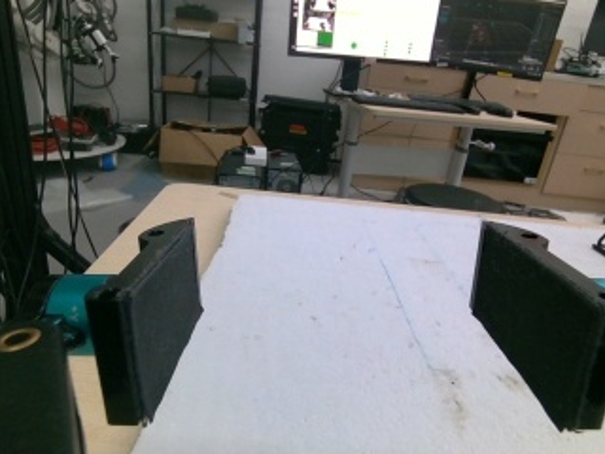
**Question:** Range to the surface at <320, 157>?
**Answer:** 278.2 centimetres or so.

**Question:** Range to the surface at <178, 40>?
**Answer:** 302.3 centimetres or so.

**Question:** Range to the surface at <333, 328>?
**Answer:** 24.8 centimetres or so.

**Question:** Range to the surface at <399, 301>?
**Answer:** 28.3 centimetres or so.

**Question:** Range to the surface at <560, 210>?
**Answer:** 277.9 centimetres or so.

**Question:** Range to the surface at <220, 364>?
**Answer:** 21.1 centimetres or so.

